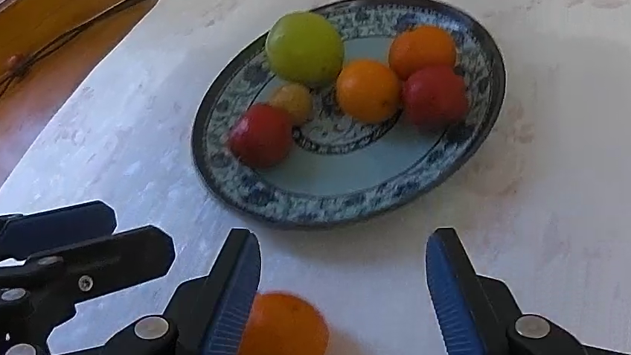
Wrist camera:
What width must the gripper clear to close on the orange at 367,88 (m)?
approx. 0.03 m

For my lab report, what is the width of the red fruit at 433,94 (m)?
approx. 0.03 m

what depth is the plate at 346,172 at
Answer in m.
approx. 0.22 m

